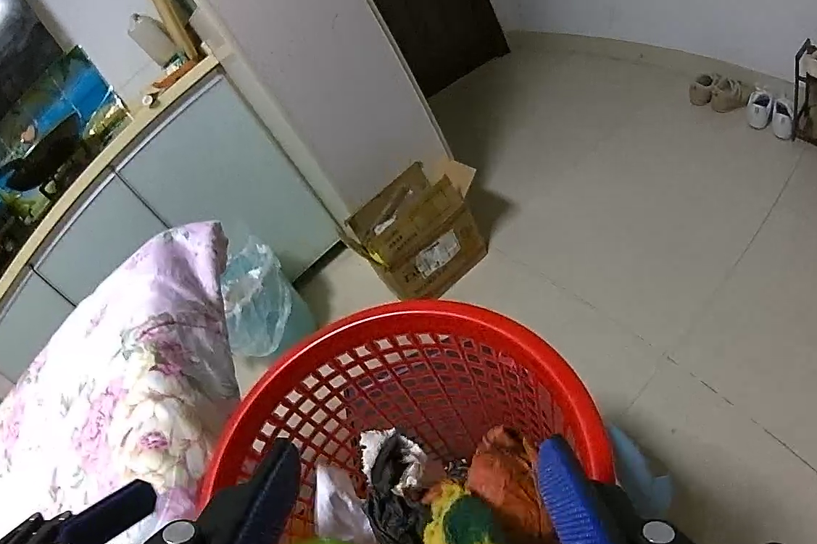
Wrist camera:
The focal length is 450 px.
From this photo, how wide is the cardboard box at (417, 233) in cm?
29.0

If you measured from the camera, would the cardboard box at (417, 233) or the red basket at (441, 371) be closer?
red basket

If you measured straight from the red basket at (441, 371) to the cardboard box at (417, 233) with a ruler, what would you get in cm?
81.1

